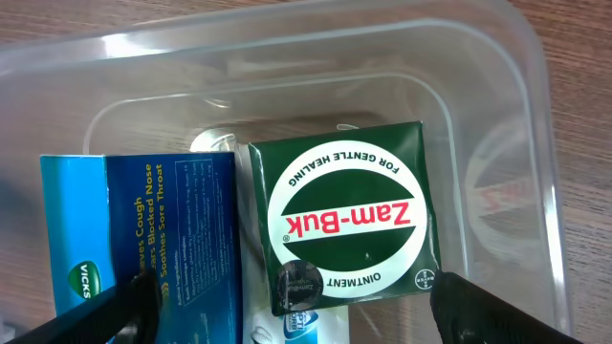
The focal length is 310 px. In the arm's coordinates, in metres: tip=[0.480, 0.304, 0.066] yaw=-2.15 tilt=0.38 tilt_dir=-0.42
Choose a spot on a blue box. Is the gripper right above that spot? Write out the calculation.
Blue box: pixel (141, 210)
Going straight down, the gripper lands at: (305, 269)
Error right in the picture ≈ -0.046 m
Error up in the picture ≈ 0.024 m
Picture right, in the arm's axes = (cos(yaw), sin(yaw)) = (cos(-2.15), sin(-2.15)) = (-0.547, -0.837)
Picture up, in the arm's axes = (-sin(yaw), cos(yaw)) = (0.837, -0.547)
Move = error right × picture right + error up × picture up = -0.046 × (-0.547, -0.837) + 0.024 × (0.837, -0.547) = (0.045, 0.025) m
Goal = tip + move = (0.480, 0.304) + (0.045, 0.025) = (0.525, 0.329) m
Distance to move = √(0.045² + 0.025²) = 0.051 m
Lined up (within 0.02 m)? 0.051 ≥ 0.02, so no
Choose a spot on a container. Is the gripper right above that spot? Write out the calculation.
Container: pixel (311, 67)
Going straight down, the gripper lands at: (305, 269)
Error right in the picture ≈ -0.001 m
Error up in the picture ≈ 0.086 m
Picture right, in the arm's axes = (cos(yaw), sin(yaw)) = (cos(-2.15), sin(-2.15)) = (-0.547, -0.837)
Picture up, in the arm's axes = (-sin(yaw), cos(yaw)) = (0.837, -0.547)
Move = error right × picture right + error up × picture up = -0.001 × (-0.547, -0.837) + 0.086 × (0.837, -0.547) = (0.073, -0.046) m
Goal = tip + move = (0.480, 0.304) + (0.073, -0.046) = (0.553, 0.258) m
Distance to move = √(0.073² + (-0.046)²) = 0.086 m
Lined up (within 0.02 m)? 0.086 ≥ 0.02, so no
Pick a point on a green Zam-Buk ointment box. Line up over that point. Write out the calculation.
Green Zam-Buk ointment box: pixel (347, 218)
Going straight down, the gripper lands at: (305, 269)
Error right in the picture ≈ 0.014 m
Error up in the picture ≈ 0.019 m
Picture right, in the arm's axes = (cos(yaw), sin(yaw)) = (cos(-2.15), sin(-2.15)) = (-0.547, -0.837)
Picture up, in the arm's axes = (-sin(yaw), cos(yaw)) = (0.837, -0.547)
Move = error right × picture right + error up × picture up = 0.014 × (-0.547, -0.837) + 0.019 × (0.837, -0.547) = (0.008, -0.022) m
Goal = tip + move = (0.480, 0.304) + (0.008, -0.022) = (0.488, 0.282) m
Distance to move = √(0.008² + (-0.022)²) = 0.023 m
Lined up before the move (within 0.02 m)? 0.023 ≥ 0.02, so no
